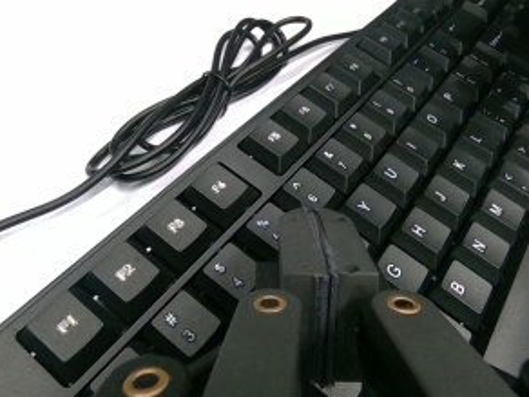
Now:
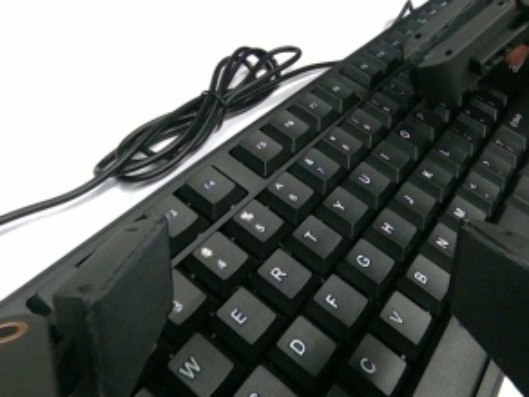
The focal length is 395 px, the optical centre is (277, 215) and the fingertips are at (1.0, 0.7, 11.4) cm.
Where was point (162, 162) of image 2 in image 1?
[163, 156]
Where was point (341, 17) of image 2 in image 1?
out of view
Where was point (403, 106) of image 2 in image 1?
[428, 85]
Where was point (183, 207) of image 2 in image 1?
[190, 214]
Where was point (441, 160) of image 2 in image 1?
[472, 147]
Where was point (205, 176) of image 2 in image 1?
[213, 177]
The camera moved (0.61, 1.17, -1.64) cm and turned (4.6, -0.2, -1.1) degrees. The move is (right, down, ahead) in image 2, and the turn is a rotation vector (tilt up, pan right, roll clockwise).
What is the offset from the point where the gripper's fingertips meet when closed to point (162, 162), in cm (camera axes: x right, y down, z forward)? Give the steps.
In image 1: (163, 156)
Lens distortion: small
Without the rotation = (163, 156) rotated by (-4.6, 0.2, 1.1) degrees = (166, 186)
Disparity in y = 186 - 162 = 24 px
Pixels from centre = 186 - 215 = -29 px
Depth = (focal length * move down - pixels from centre * move ahead) / disparity = (395 * 1.17 - (-29) * (-1.64)) / 24 = (462.15 - 47.56) / 24 = 414.59 / 24 = 17.3 cm
Right of the camera = (x - centre x) * depth / focal length = (162 - 277) * 17.3 / 395 = -5.0 cm
Down from the camera = (y - centre y) * depth / focal length = (162 - 215) * 17.3 / 395 = -2.3 cm
Offset = (right, down, depth) - fingertips = (-5.0, -2.3, 17.3) - (1.0, 0.7, 11.4) = (-6.0, -3.0, 5.9) cm
Between the fingers? no
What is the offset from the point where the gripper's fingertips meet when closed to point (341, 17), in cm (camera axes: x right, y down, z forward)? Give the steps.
In image 1: out of view, so can't triangulate
Estimated depth ~ 27.4 cm
Right of the camera ~ 4.5 cm
Down from the camera ~ -13.9 cm
Offset = (right, down, depth) - fingertips = (4.5, -13.9, 27.4) - (1.0, 0.7, 11.4) = (3.5, -14.6, 16.0) cm
Between the fingers? no
